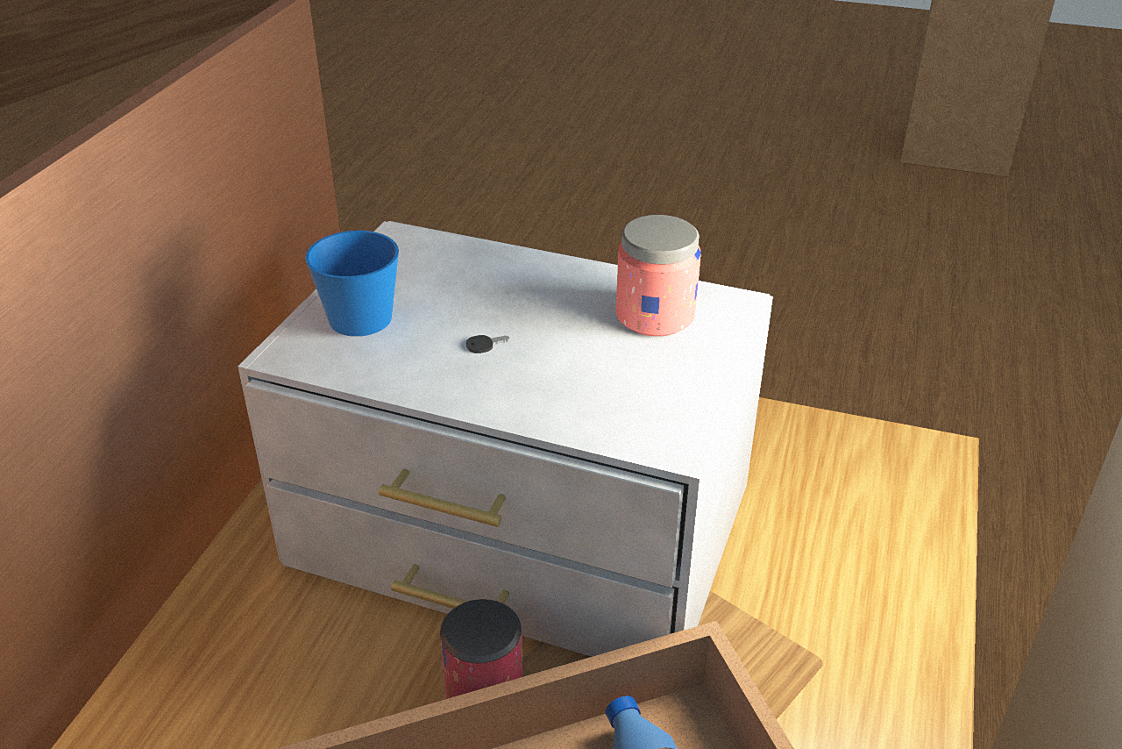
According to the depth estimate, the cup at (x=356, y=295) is 107.1 cm from the camera.
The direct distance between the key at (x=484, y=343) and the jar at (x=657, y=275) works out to 18.2 cm.
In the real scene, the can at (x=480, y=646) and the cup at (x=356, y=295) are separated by 35.0 cm, point to point.
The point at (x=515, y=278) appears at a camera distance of 119.8 cm.
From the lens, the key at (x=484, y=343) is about 109.6 cm away.
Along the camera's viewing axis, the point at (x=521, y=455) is 98.7 cm out.
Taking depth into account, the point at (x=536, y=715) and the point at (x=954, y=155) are 298.5 cm apart.
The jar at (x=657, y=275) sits 106.3 cm from the camera.
